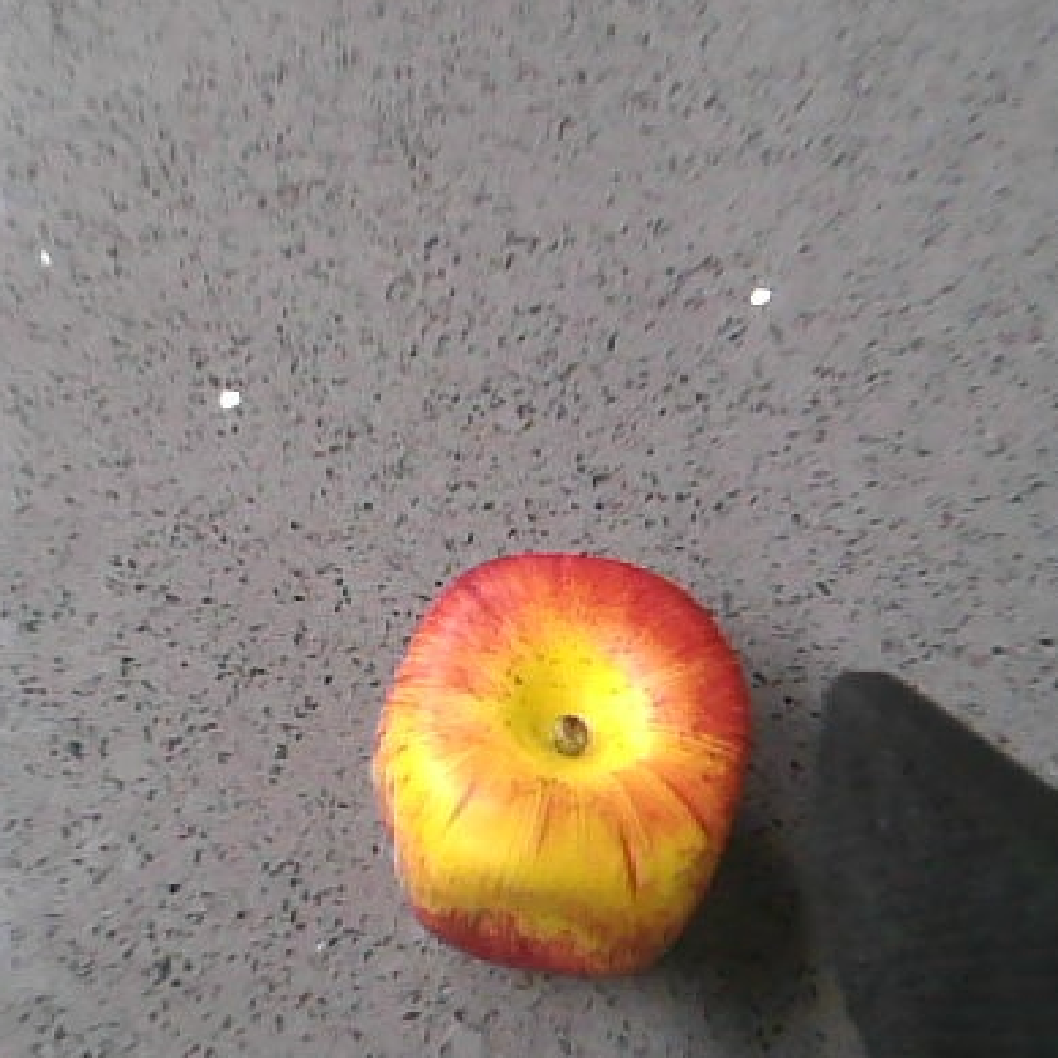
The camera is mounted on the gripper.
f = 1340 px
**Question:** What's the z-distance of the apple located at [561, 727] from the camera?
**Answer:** About 22.6 cm.

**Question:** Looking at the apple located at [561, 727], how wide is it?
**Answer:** About 6.1 cm, judging by the image.

